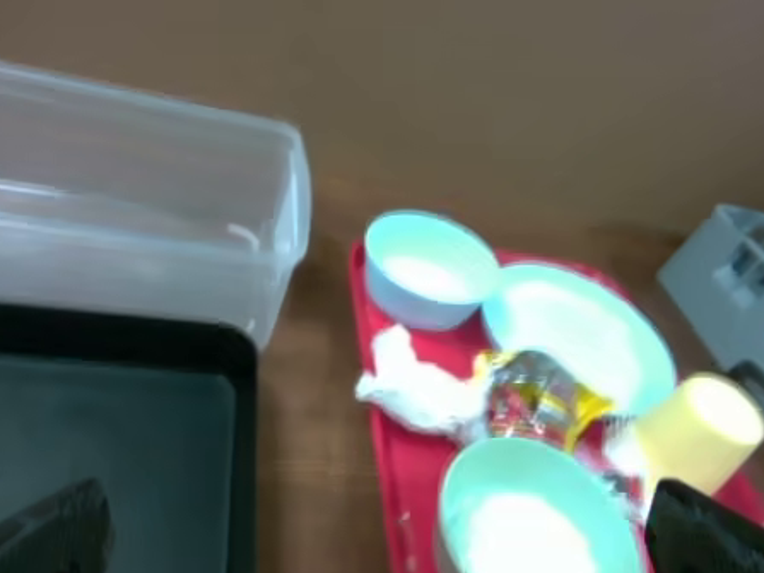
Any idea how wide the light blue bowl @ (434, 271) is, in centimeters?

Edge to edge, the light blue bowl @ (434, 271) spans 11.4 cm.

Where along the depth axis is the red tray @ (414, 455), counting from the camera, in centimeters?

The depth of the red tray @ (414, 455) is 36.7 cm.

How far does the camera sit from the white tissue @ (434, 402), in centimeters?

The camera is separated from the white tissue @ (434, 402) by 36.2 cm.

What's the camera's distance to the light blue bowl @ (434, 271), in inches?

Looking through the camera, the light blue bowl @ (434, 271) is about 19.0 in away.

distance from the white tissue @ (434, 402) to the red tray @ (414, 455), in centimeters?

Going straight from the white tissue @ (434, 402) to the red tray @ (414, 455) covers 3.9 cm.

